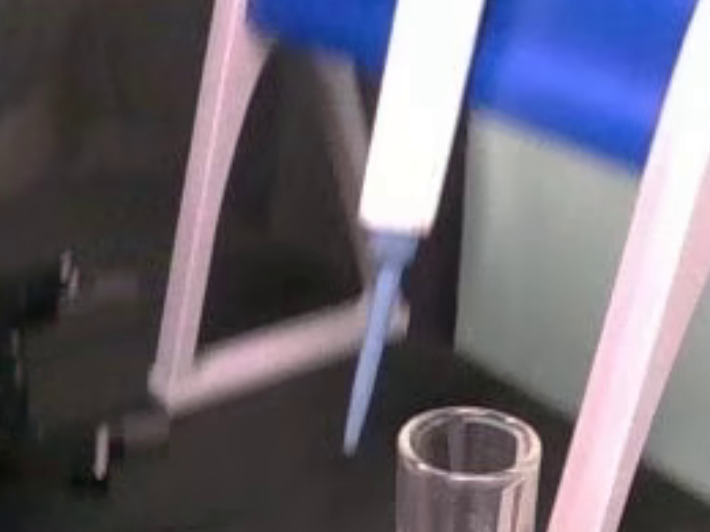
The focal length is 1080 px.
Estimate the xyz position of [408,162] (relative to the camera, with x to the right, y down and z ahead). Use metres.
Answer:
(0.020, -0.038, 0.400)

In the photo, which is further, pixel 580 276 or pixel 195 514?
pixel 580 276

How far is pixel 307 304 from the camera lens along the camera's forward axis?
72.0 centimetres

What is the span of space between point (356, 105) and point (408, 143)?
0.205 m

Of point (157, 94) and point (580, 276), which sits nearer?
point (157, 94)

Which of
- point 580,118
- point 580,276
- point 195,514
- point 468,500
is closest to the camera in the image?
point 468,500

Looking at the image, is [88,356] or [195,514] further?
[88,356]

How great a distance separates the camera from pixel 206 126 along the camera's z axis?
1.835 ft

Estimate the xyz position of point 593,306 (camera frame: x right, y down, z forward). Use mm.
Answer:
(217, 37, 976)

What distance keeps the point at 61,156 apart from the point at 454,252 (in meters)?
0.389

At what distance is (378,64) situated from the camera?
17.96 inches

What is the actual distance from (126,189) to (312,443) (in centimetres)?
38.3

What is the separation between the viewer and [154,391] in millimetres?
611

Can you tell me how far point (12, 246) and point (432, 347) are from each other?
0.330 metres

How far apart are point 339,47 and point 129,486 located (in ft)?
0.792

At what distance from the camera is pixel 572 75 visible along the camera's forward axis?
1.220ft

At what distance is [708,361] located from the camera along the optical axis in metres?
0.887

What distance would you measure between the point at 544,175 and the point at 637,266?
0.653m

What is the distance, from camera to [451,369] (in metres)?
0.647

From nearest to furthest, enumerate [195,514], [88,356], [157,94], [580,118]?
[580,118], [195,514], [88,356], [157,94]

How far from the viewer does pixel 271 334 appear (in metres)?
0.684

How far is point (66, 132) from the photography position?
0.890 meters

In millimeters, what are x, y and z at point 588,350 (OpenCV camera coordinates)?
(217, 79, 996)
